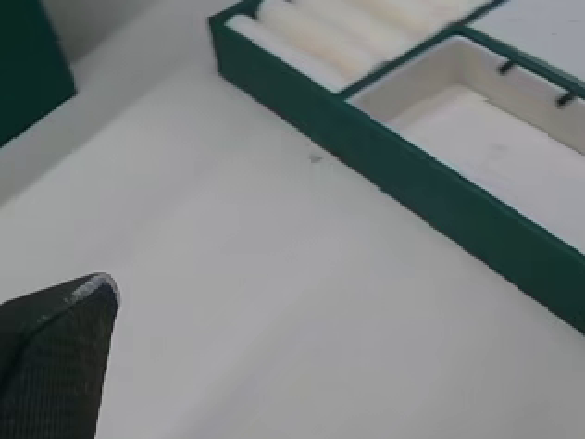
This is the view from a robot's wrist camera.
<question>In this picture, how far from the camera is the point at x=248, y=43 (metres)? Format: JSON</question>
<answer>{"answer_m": 0.238}</answer>
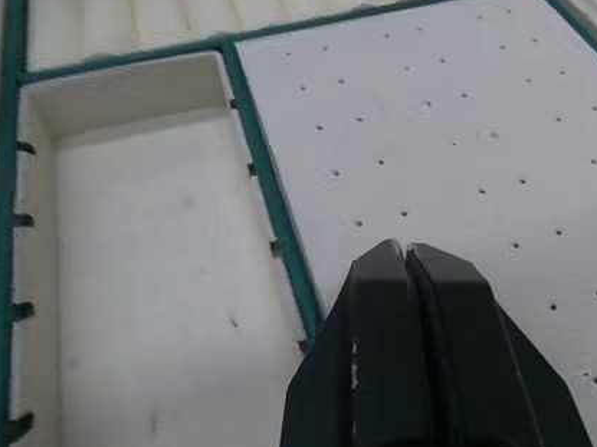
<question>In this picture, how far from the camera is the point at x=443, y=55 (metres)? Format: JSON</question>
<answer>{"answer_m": 0.135}</answer>
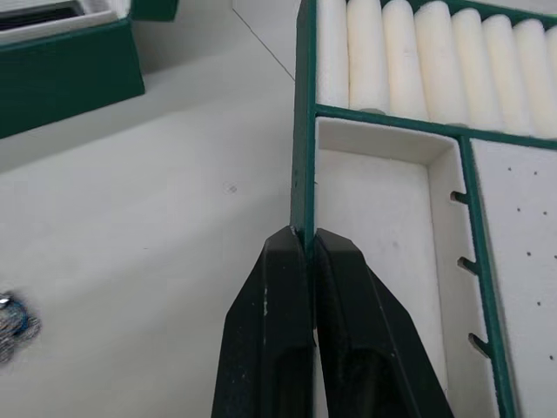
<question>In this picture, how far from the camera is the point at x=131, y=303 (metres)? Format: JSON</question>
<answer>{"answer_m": 0.181}</answer>
